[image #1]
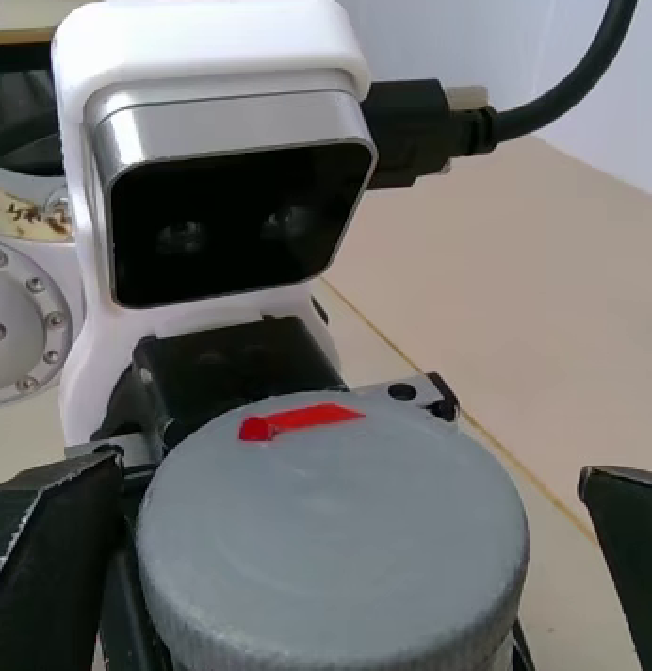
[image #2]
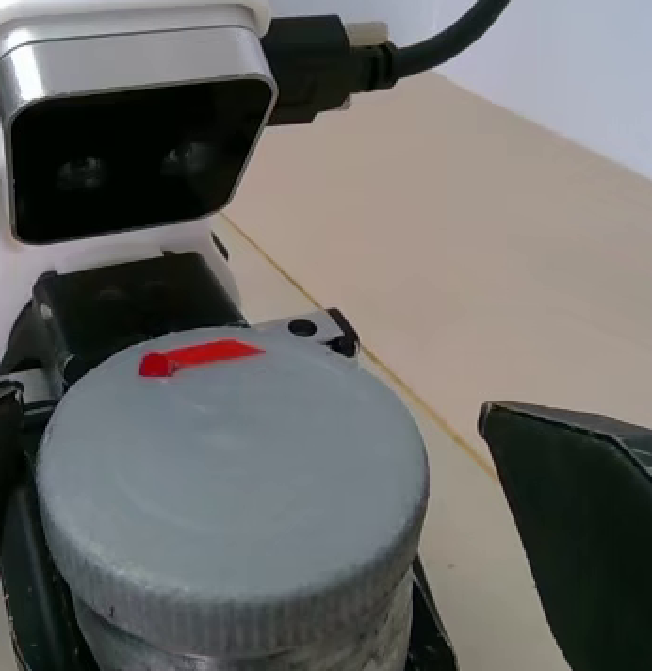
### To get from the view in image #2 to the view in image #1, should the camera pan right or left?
Left

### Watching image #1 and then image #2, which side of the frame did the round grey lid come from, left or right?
Right

